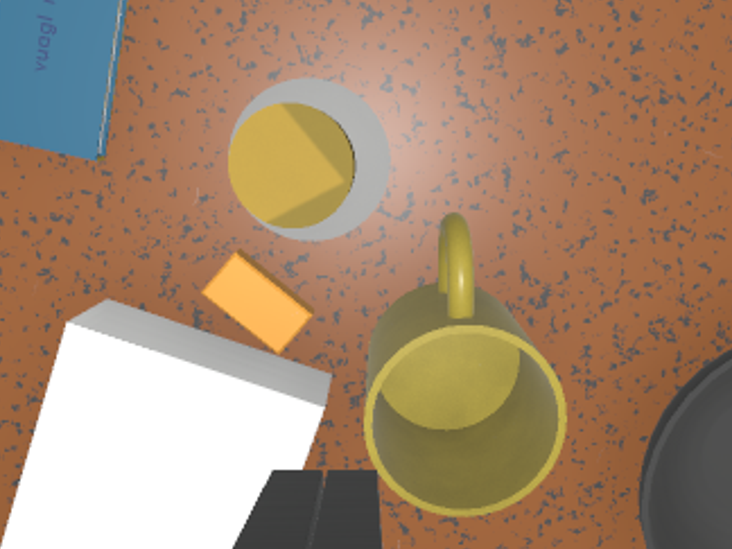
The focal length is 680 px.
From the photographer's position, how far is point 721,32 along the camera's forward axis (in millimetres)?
292

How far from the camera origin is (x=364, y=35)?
296 mm

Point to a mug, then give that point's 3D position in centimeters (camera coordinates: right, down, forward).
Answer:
(459, 394), at (4.5, 5.7, 32.3)

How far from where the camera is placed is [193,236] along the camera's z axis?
31.5 centimetres

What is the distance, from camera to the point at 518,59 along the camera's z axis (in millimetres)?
297

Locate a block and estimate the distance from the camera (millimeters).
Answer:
[258,301], 306 millimeters

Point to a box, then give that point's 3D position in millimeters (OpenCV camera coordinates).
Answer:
(143, 480), at (-92, 85, 292)

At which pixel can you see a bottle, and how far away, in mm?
(308, 159), 165 mm

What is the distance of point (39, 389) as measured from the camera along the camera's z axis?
13.03 inches

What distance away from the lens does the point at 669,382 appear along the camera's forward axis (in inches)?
12.74

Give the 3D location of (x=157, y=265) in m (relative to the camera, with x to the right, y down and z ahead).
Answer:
(-0.095, -0.004, 0.318)

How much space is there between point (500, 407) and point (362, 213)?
0.514ft

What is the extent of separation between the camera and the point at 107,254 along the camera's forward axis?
318 mm

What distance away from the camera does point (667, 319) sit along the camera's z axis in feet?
1.042

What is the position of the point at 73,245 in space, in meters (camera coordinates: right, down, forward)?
(-0.131, -0.014, 0.317)
